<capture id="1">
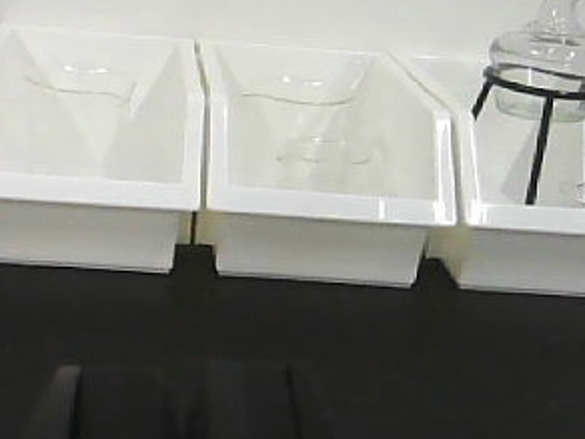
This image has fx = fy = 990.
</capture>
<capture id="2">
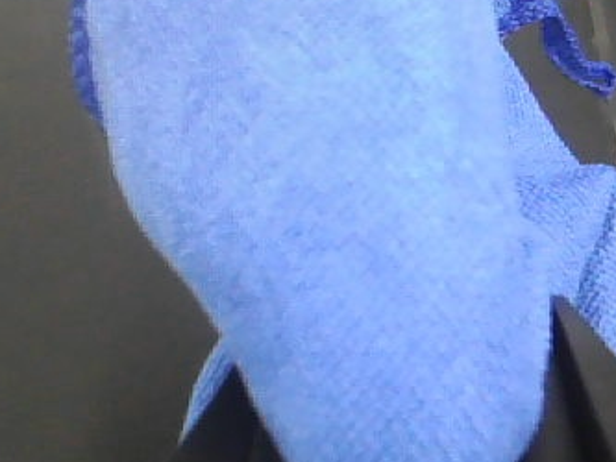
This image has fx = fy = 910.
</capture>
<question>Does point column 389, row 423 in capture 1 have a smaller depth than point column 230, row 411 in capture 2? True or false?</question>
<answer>false</answer>
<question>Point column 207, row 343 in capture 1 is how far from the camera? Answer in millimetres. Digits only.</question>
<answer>540</answer>
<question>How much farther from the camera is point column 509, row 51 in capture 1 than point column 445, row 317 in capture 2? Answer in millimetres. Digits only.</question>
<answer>576</answer>
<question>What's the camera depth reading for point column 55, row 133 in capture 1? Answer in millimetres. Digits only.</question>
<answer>708</answer>
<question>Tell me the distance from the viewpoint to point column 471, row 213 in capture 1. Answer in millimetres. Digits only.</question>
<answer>616</answer>
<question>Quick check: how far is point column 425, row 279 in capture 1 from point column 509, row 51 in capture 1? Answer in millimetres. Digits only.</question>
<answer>160</answer>
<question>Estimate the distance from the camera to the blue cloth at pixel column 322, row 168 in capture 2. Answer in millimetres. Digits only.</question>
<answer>96</answer>
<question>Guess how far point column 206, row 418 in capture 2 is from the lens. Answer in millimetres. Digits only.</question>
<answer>99</answer>
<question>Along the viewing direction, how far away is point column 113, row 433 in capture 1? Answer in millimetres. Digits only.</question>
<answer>97</answer>
